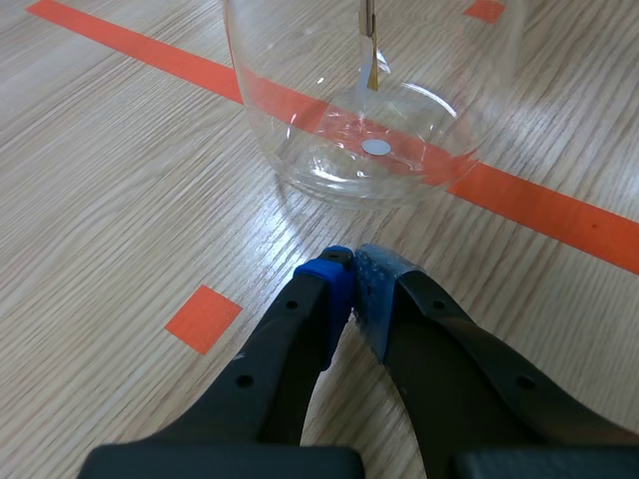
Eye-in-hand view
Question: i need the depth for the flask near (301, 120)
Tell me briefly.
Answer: The depth of the flask near (301, 120) is 18.4 cm.

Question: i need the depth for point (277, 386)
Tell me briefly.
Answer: The depth of point (277, 386) is 6.7 cm.

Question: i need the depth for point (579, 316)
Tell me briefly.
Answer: The depth of point (579, 316) is 11.6 cm.

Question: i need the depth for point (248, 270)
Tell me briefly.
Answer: The depth of point (248, 270) is 14.4 cm.

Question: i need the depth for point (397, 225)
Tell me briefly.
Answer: The depth of point (397, 225) is 14.4 cm.

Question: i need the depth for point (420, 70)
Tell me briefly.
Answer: The depth of point (420, 70) is 19.1 cm.

